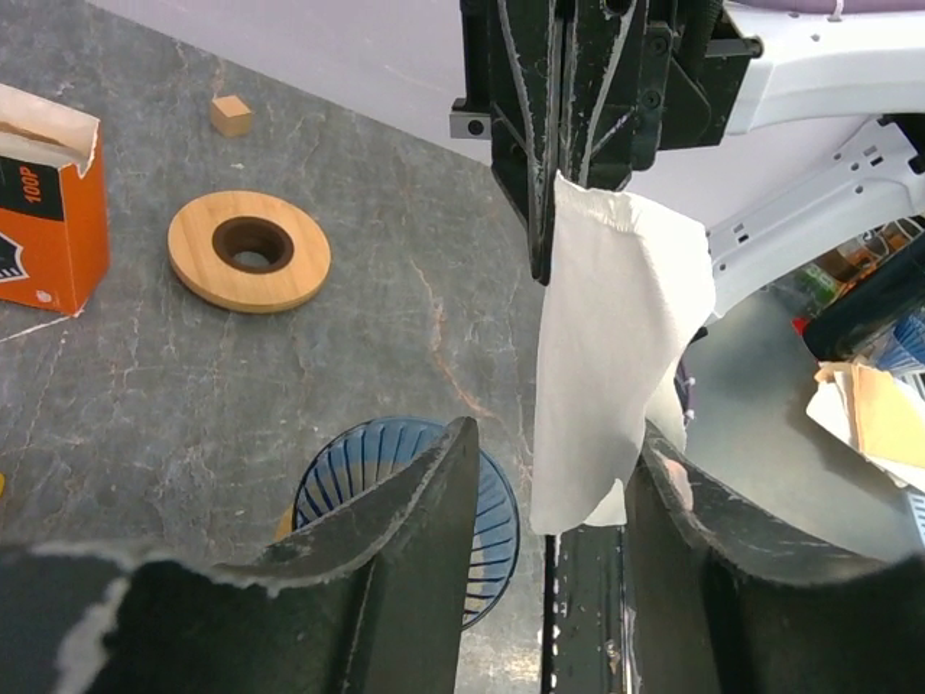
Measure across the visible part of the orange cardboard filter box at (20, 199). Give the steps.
Real size ≈ 13.7 cm
Edges: (20, 91), (20, 302)
Apparent size = 302 − 91 = 211 px
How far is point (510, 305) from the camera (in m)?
0.633
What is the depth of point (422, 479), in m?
0.101
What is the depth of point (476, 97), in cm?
23.3
